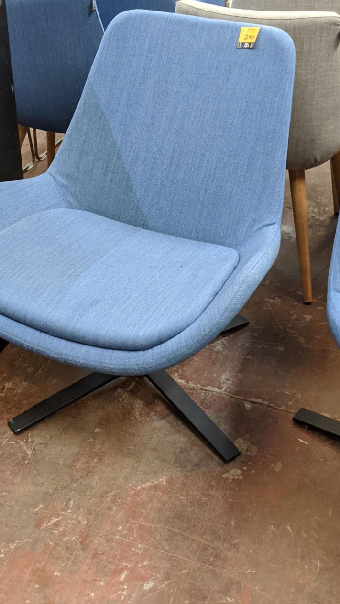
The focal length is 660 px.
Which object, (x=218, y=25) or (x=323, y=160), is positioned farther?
(x=323, y=160)

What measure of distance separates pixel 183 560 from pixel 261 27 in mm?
1130

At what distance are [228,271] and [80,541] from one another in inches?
24.9

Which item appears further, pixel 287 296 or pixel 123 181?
pixel 287 296

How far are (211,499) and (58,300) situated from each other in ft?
1.84

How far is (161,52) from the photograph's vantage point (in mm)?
1526

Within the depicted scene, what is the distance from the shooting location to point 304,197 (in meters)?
2.01

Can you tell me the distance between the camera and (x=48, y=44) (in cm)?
201

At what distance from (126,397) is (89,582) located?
0.51 metres

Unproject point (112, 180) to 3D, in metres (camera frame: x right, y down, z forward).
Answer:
(-0.14, -0.30, 1.62)

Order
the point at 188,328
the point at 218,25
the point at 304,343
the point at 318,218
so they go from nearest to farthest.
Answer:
the point at 188,328
the point at 218,25
the point at 304,343
the point at 318,218

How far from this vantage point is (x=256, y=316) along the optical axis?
6.63 ft

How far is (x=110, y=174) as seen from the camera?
1.61 metres

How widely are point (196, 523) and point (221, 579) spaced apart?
131mm

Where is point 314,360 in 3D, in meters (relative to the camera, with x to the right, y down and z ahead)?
(0.40, 0.16, 1.87)

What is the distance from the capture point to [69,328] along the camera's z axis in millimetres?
1228

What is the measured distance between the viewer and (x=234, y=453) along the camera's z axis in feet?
5.11

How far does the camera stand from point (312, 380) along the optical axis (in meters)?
1.80

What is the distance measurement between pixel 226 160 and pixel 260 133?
0.32ft

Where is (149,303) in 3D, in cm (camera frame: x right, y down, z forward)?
(-4, 0, 127)

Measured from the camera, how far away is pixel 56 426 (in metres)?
1.62

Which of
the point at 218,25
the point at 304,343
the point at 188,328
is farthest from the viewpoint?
the point at 304,343

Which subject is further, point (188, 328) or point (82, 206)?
point (82, 206)
